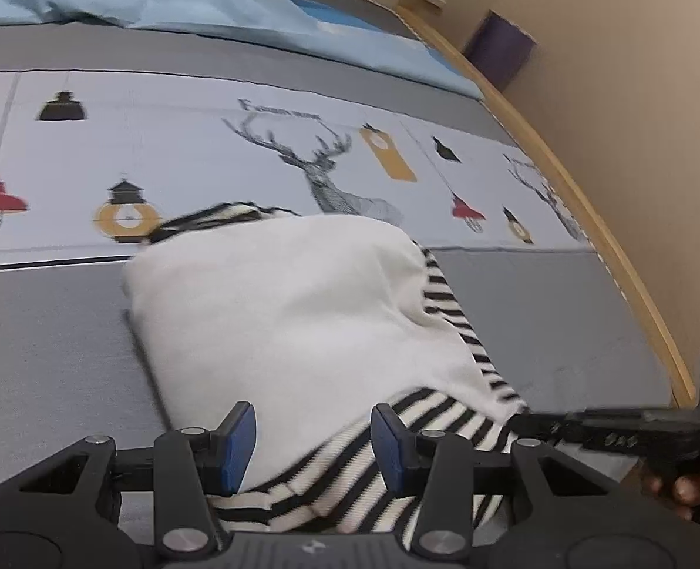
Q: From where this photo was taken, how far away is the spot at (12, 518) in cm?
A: about 4.8 centimeters
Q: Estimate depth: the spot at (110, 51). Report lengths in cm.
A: about 47.9 centimeters
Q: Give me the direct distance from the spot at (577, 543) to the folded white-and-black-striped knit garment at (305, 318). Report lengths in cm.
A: about 19.8 centimeters
